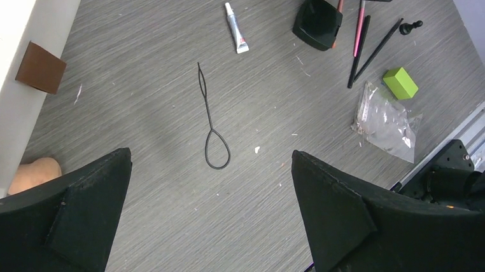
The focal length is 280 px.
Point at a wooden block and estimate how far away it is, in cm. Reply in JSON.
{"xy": [41, 68], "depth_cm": 14.2}
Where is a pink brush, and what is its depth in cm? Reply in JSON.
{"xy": [360, 18], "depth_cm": 45.5}
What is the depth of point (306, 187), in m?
0.124
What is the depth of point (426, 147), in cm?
48.7
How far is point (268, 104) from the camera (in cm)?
39.9
